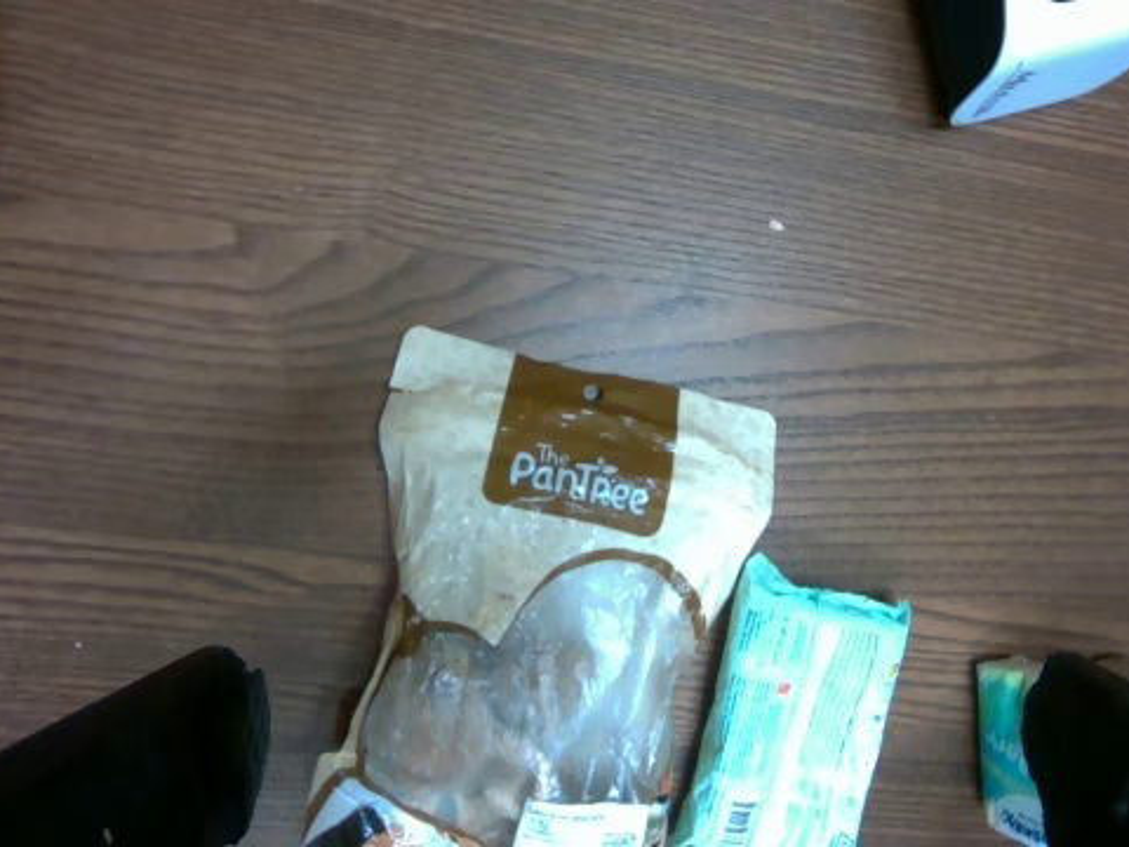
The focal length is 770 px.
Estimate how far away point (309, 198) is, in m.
0.296
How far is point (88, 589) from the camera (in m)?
0.283
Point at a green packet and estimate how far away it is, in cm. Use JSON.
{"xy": [793, 732], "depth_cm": 30.8}
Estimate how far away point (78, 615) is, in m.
0.283
